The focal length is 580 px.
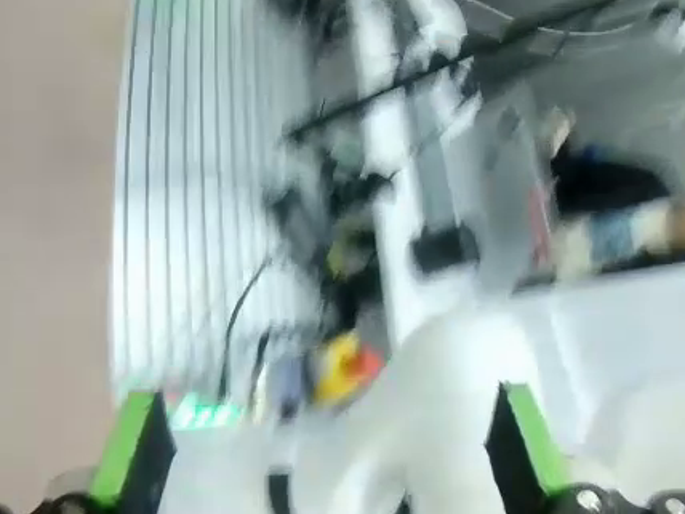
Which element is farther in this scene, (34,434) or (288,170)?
(288,170)

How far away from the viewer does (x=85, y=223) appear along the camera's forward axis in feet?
1.345

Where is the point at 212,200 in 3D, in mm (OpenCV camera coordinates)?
(-168, -72, 732)

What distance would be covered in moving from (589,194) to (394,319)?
1089 millimetres

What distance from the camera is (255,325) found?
73.2 cm

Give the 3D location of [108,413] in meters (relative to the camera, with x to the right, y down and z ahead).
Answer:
(-0.170, 0.115, 0.389)

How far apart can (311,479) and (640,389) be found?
57.1 cm

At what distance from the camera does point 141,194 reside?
2.094ft

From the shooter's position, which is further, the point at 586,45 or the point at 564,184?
the point at 586,45

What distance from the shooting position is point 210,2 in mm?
805

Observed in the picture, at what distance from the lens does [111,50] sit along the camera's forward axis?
18.18 inches

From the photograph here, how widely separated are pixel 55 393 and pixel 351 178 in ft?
2.057

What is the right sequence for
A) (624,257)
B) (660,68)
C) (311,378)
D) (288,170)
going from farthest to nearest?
(660,68) → (624,257) → (288,170) → (311,378)

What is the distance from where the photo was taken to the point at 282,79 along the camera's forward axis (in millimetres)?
929

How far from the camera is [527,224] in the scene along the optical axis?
1.047 m

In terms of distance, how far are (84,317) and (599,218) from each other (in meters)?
1.608

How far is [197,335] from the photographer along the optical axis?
658mm

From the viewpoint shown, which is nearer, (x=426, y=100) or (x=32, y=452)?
(x=32, y=452)

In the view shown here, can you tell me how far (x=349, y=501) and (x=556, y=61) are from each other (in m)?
2.690

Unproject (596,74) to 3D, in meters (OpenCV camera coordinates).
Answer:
(1.215, -0.862, 2.496)

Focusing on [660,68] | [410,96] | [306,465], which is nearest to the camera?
[306,465]

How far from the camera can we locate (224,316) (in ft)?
2.294

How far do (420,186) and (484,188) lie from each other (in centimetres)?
16.8
